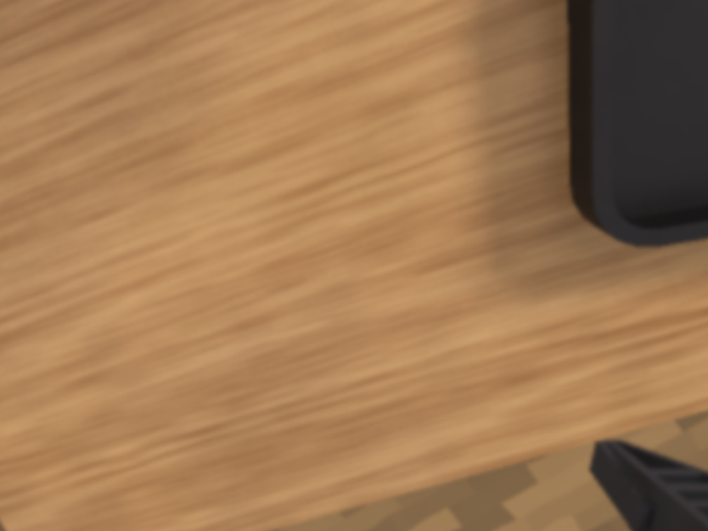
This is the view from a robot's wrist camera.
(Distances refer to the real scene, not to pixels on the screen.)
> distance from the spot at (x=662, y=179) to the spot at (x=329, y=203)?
It comes to 9.5 centimetres.
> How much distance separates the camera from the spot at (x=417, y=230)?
Its depth is about 20.5 centimetres.
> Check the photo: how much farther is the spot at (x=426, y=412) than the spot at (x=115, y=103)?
Around 3.5 centimetres, I think.
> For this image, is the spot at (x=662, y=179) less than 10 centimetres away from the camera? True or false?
False.
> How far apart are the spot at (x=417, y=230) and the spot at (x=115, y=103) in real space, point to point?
Just about 9.4 centimetres.
